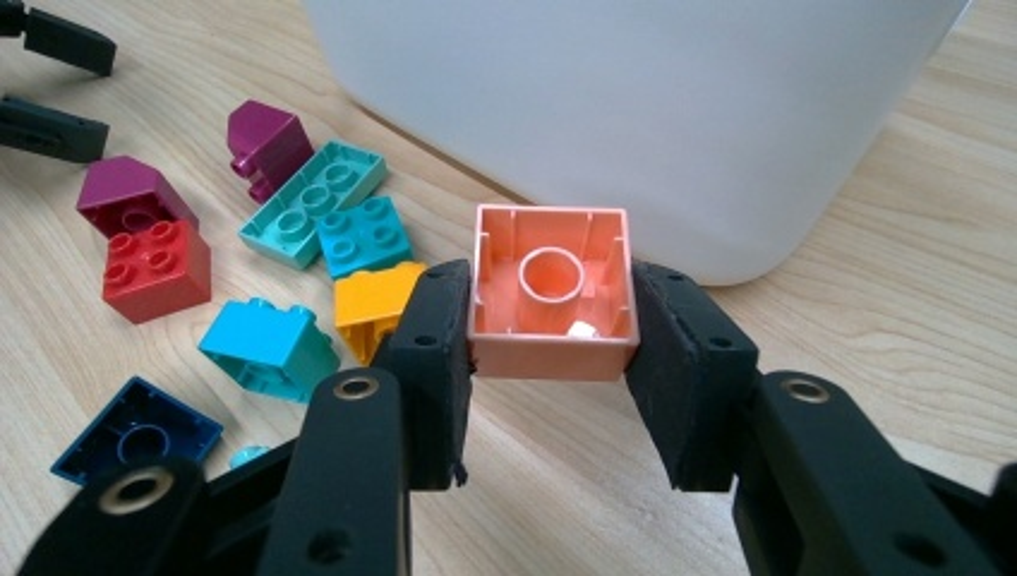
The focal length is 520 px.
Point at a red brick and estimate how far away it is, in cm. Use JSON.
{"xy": [154, 267], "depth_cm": 19.6}
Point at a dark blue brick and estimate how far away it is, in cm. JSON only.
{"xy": [135, 430], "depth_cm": 15.8}
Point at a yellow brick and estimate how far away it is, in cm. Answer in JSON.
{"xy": [372, 303], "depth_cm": 16.7}
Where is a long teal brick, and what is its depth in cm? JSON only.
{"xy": [313, 198], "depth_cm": 23.2}
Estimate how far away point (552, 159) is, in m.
0.184
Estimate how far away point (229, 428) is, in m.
0.180
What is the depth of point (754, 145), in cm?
13.0
